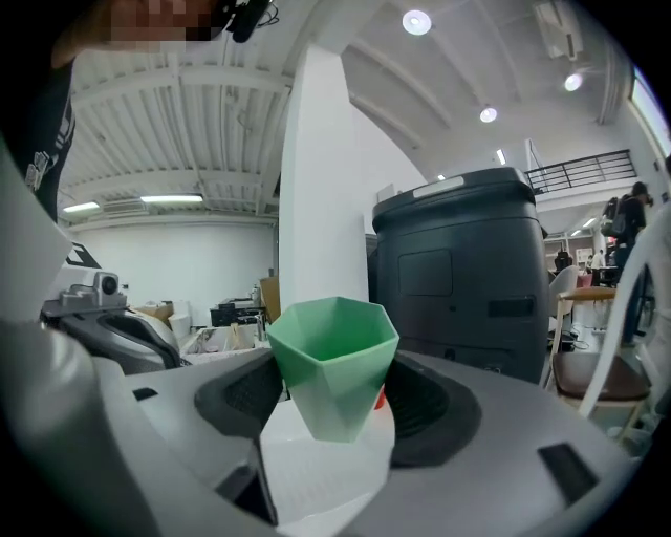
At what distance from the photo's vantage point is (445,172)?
14.422ft

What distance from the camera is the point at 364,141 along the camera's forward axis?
1802 millimetres

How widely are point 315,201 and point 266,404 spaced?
0.44 m

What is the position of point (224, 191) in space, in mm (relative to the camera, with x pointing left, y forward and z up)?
(2149, 2519, 1508)

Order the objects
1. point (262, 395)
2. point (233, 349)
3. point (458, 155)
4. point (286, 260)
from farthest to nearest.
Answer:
point (458, 155) → point (233, 349) → point (286, 260) → point (262, 395)

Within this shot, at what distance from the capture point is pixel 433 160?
4409 mm

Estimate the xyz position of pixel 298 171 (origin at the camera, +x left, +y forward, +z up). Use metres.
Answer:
(0.105, 0.396, 0.273)

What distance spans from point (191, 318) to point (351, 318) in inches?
167.55

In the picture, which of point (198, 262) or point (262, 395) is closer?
point (262, 395)

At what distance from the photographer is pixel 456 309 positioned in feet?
1.11

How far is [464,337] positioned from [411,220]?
349 mm

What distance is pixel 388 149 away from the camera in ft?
6.76

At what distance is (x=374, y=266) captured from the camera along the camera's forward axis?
594 mm

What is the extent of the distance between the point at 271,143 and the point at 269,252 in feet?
8.64

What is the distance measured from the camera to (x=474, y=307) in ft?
1.01

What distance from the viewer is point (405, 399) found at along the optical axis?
63 millimetres

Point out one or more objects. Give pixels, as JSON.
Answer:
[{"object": "cup", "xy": [333, 361]}]
